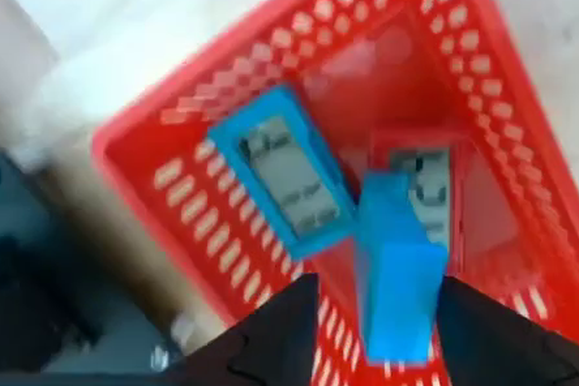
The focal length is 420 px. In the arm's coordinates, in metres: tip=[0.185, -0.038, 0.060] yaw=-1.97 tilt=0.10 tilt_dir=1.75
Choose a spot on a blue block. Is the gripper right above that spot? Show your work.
Blue block: at (400, 261)
Where the gripper would land: (375, 293)
Gap right in the picture ≈ 0.005 m
Gap up in the picture ≈ 0.014 m
Picture right, in the arm's axes = (cos(yaw), sin(yaw)) = (cos(-1.97), sin(-1.97)) = (-0.389, -0.921)
Picture up, in the arm's axes = (-sin(yaw), cos(yaw)) = (0.921, -0.389)
Move = gap right × picture right + gap up × picture up = 0.005 × (-0.389, -0.921) + 0.014 × (0.921, -0.389) = (0.011, -0.010) m
Target = tip + move = (0.185, -0.038) + (0.011, -0.010) = (0.196, -0.048) m
Distance to move = √(0.011² + (-0.010)²) = 0.015 m
Lined up (within 0.02 m)? 0.015 < 0.02, so yes
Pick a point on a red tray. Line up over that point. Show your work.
Red tray: at (391, 51)
Where the gripper would land: (375, 293)
Gap right in the picture ≈ 0.003 m
Gap up in the picture ≈ 0.057 m
Picture right, in the arm's axes = (cos(yaw), sin(yaw)) = (cos(-1.97), sin(-1.97)) = (-0.389, -0.921)
Picture up, in the arm's axes = (-sin(yaw), cos(yaw)) = (0.921, -0.389)
Move = gap right × picture right + gap up × picture up = 0.003 × (-0.389, -0.921) + 0.057 × (0.921, -0.389) = (0.051, -0.025) m
Target = tip + move = (0.185, -0.038) + (0.051, -0.025) = (0.236, -0.063) m
Distance to move = √(0.051² + (-0.025)²) = 0.057 m
Already lined up (within 0.02 m)? 0.057 ≥ 0.02, so no
